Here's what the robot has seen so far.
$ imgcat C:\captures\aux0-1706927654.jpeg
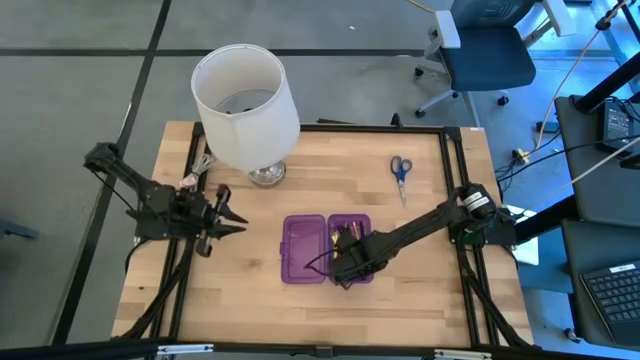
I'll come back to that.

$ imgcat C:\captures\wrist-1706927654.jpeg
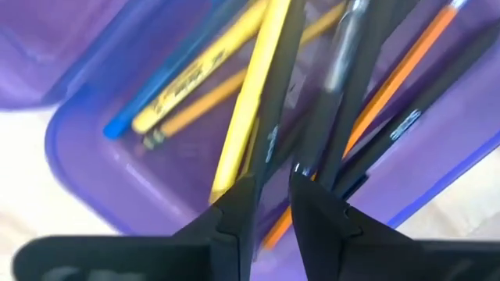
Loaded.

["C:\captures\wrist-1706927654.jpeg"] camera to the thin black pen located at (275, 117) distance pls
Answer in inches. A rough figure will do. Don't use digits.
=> four inches
